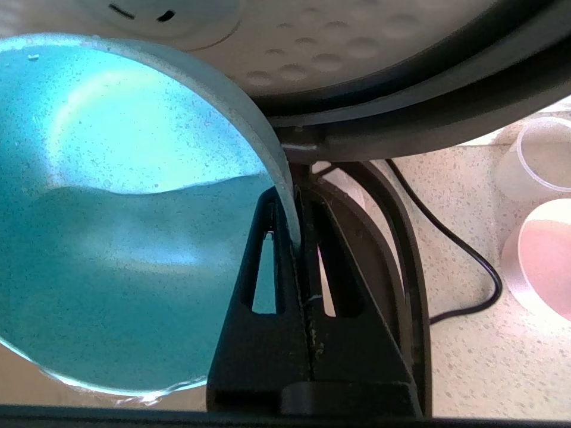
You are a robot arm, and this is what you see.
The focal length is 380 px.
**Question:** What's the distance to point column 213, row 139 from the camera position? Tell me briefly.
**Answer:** I'd estimate 14.5 cm.

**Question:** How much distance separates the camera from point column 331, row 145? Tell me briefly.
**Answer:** 18.3 cm from the camera.

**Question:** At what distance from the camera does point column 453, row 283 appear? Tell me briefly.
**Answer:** Its depth is about 39.7 cm.

